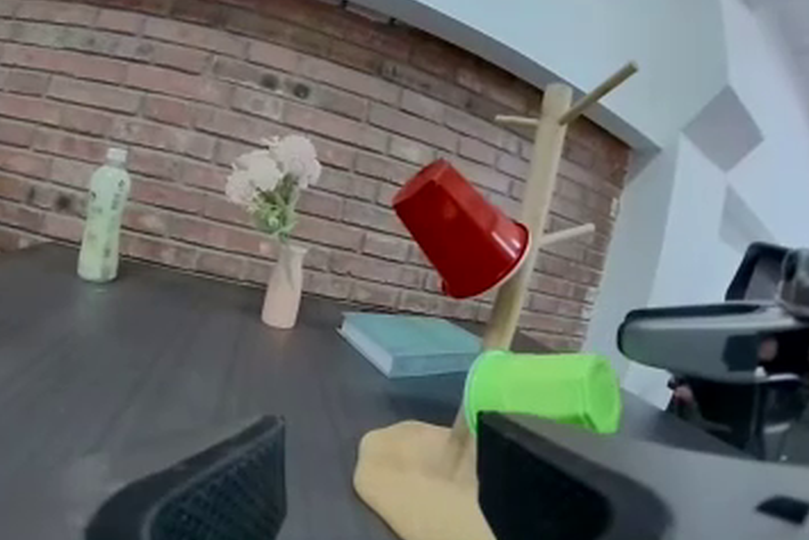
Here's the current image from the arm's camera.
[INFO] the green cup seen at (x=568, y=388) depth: 16.3 centimeters
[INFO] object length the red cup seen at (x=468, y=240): 8.6 centimeters
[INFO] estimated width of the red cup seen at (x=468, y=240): 5.2 centimeters
